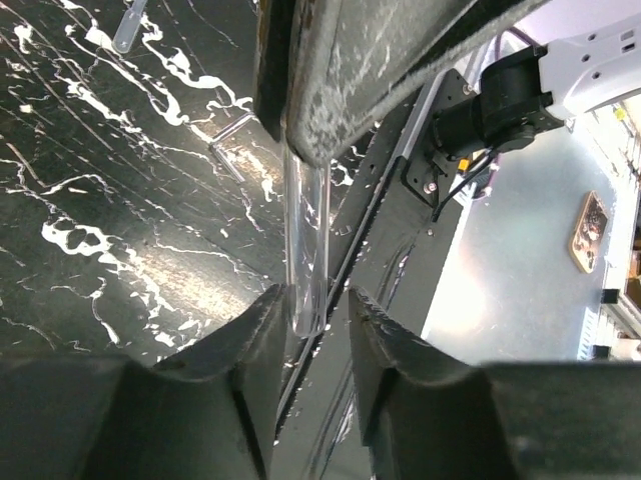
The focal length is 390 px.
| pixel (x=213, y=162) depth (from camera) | 34 cm |
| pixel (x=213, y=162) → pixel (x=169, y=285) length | 11 cm |
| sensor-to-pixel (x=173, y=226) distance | 32 cm |
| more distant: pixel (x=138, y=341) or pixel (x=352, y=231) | Pixel (x=352, y=231) |
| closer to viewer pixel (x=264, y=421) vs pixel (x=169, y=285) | Pixel (x=264, y=421) |
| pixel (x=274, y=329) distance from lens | 10 cm |
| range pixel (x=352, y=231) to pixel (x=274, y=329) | 33 cm |
